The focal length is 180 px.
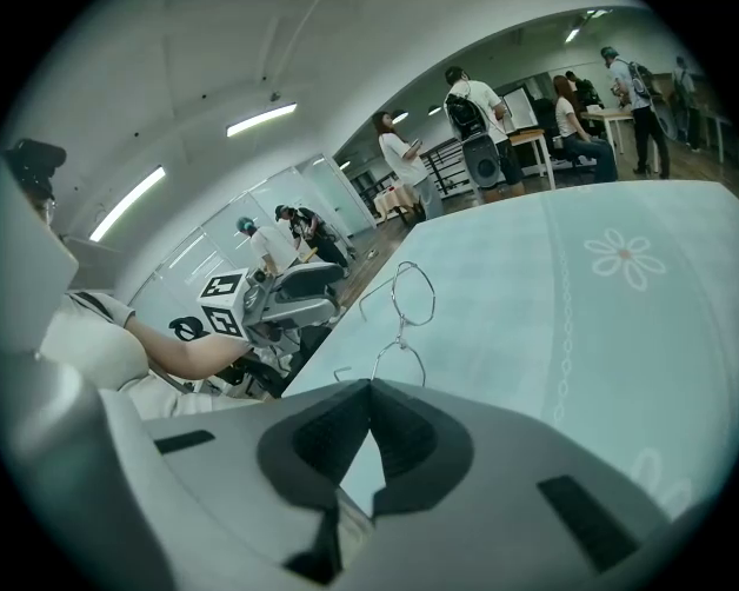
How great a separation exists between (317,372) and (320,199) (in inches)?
165.27

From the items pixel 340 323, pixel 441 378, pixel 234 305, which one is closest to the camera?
pixel 234 305

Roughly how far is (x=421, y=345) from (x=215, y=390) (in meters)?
3.099

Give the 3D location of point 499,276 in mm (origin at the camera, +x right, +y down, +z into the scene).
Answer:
(241, -36, 286)

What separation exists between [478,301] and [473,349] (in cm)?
9.2

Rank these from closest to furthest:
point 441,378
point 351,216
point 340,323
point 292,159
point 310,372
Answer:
1. point 441,378
2. point 310,372
3. point 340,323
4. point 292,159
5. point 351,216

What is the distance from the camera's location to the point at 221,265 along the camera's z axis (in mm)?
2650

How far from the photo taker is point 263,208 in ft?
9.772

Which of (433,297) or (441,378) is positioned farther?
(433,297)

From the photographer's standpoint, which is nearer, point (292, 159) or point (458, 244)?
point (458, 244)

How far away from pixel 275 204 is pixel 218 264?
1613 millimetres

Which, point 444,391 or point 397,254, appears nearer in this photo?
point 444,391

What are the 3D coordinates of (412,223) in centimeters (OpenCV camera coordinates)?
(77.9, -131.5, 304.6)

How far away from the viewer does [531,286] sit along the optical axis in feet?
0.753

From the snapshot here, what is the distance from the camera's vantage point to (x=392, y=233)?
10.645 ft

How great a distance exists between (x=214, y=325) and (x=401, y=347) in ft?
0.973

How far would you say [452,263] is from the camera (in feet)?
1.297

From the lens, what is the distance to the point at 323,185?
146.50 inches

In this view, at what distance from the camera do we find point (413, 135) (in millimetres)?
3186

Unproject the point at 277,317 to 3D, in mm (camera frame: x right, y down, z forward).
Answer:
(-113, 27, 202)

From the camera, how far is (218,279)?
21.4 centimetres

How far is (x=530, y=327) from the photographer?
193mm

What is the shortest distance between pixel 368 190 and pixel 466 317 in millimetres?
4517
